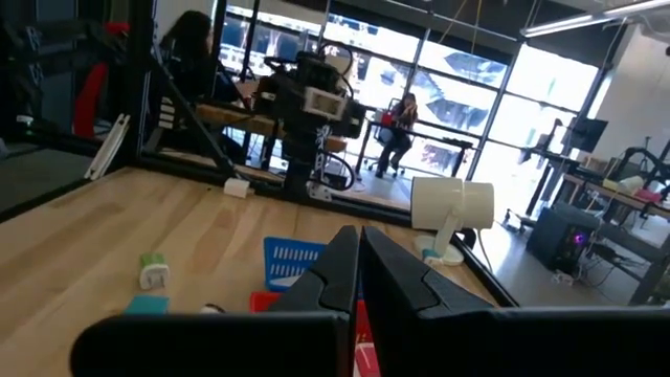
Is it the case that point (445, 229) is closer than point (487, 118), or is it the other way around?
point (445, 229)

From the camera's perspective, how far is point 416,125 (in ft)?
13.963

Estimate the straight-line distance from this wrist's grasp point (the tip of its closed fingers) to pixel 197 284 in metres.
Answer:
0.371

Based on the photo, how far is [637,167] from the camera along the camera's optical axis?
3.193 metres

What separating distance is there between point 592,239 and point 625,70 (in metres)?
2.091

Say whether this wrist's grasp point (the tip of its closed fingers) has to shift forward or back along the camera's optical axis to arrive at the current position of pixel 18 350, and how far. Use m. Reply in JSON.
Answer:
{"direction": "forward", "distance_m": 0.171}

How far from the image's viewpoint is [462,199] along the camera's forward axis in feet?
2.057

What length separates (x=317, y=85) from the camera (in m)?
0.575

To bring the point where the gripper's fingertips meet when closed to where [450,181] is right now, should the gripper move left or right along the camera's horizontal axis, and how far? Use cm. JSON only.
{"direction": "right", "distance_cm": 21.3}

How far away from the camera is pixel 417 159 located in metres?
4.302

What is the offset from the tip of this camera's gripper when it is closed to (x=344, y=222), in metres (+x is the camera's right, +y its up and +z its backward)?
(0.015, -0.061, -0.623)

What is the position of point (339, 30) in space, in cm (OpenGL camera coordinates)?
(8.0, 186.2, -410.0)

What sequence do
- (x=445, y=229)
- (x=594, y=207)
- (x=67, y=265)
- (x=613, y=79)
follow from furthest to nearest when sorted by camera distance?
1. (x=613, y=79)
2. (x=594, y=207)
3. (x=445, y=229)
4. (x=67, y=265)

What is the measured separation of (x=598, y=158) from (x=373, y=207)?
4.050m

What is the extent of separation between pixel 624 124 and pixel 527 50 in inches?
51.69

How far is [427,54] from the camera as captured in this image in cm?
411.9

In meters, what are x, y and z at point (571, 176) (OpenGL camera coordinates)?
(2.443, 0.090, -3.466)

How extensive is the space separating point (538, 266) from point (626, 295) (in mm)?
639

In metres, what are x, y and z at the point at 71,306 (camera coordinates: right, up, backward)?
(-0.259, -0.120, -0.335)

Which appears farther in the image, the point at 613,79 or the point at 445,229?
the point at 613,79

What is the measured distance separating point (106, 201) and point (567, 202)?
4174 mm

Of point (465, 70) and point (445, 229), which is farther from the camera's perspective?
point (465, 70)

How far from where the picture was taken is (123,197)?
1.895 ft

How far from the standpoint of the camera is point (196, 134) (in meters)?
0.721

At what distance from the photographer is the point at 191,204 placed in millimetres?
619

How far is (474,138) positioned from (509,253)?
1.584 metres

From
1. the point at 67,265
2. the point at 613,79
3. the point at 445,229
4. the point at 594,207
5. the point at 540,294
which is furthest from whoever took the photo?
the point at 613,79
